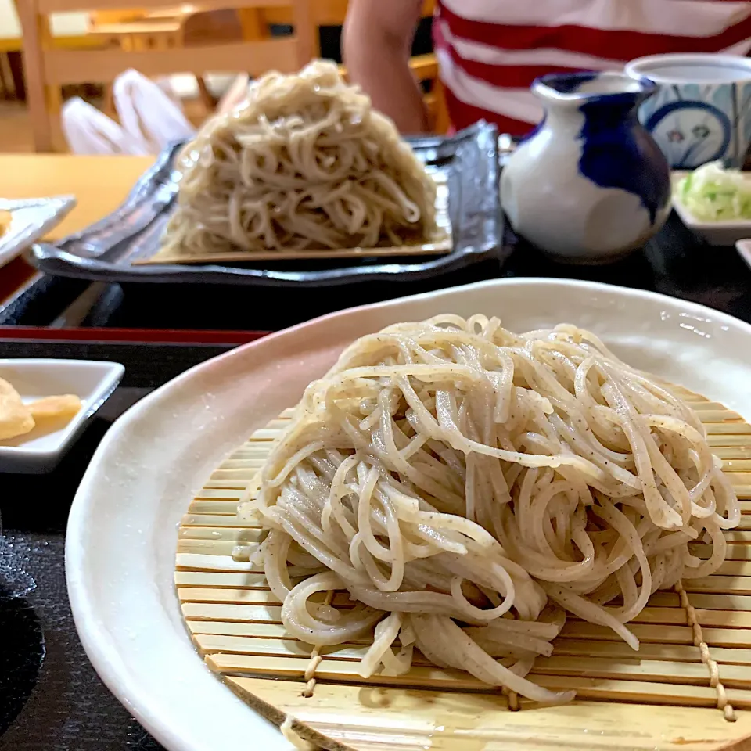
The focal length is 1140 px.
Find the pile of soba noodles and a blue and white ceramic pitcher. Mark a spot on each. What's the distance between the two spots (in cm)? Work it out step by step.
Pile of soba noodles: pixel (483, 498), depth ≈ 36.4 cm
Blue and white ceramic pitcher: pixel (588, 170), depth ≈ 52.5 cm
Offset across the image ≈ 14.8 cm
Depth offset = 52.5 - 36.4 = 16.1 cm
Distance = √(offset across the image² + depth offset²) = √(14.8² + 16.1²) = 21.9 cm
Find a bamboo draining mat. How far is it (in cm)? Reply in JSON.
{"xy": [323, 254], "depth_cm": 54.6}
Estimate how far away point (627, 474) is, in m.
0.360
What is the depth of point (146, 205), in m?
0.625
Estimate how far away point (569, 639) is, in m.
0.353
